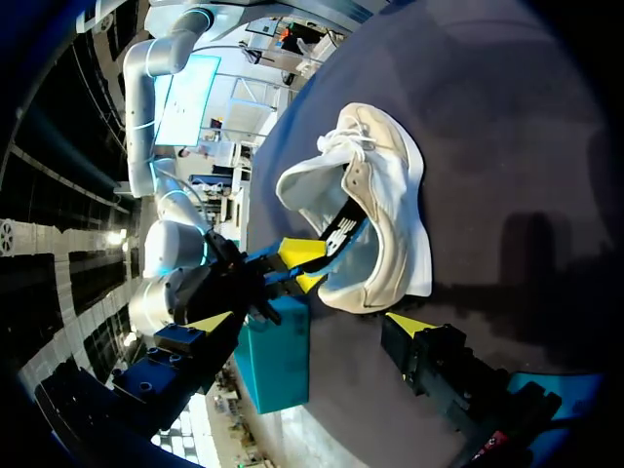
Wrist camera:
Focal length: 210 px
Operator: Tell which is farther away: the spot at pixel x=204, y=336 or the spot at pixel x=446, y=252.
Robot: The spot at pixel x=446, y=252.
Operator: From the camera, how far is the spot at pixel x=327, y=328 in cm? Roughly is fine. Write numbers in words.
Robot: Thirty-eight centimetres.
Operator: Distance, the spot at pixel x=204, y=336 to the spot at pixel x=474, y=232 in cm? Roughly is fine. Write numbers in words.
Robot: Twenty-three centimetres.
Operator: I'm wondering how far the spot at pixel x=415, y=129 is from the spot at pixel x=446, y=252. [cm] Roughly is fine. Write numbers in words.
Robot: Sixteen centimetres.
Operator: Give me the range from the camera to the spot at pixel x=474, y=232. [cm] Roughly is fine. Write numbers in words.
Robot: Sixteen centimetres.
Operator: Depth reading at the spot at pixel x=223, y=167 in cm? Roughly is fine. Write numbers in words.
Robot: Three hundred fifty-nine centimetres.
